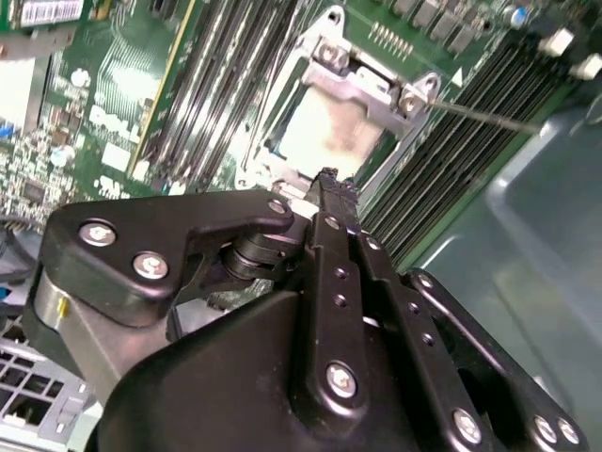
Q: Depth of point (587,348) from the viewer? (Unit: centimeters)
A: 13.0 centimeters
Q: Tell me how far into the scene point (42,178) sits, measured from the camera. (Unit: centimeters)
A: 21.0 centimeters
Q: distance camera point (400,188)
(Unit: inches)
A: 8.2 inches
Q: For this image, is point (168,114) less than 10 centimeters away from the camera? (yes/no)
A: no
